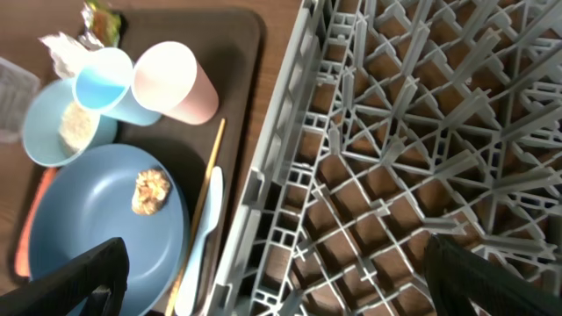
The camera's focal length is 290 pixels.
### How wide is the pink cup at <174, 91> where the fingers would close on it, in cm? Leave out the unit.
7.4

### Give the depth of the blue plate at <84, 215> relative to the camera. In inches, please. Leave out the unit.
14.4

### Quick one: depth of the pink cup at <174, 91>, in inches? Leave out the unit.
13.8

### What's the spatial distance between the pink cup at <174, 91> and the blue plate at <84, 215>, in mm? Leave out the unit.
200

